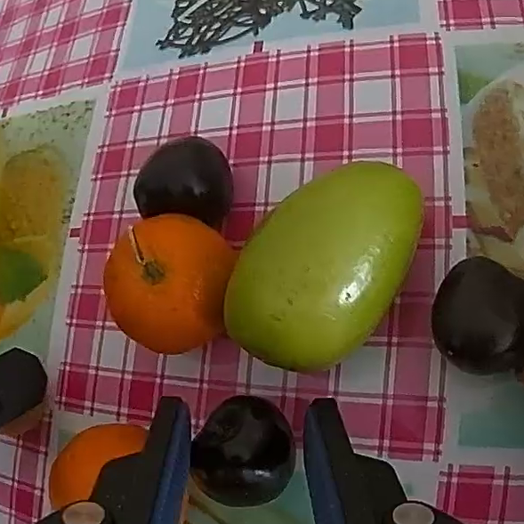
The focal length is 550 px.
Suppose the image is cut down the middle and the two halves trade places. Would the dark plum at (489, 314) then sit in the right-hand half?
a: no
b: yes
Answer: a: no
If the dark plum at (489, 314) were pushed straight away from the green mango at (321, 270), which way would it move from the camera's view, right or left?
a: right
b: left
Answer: a: right
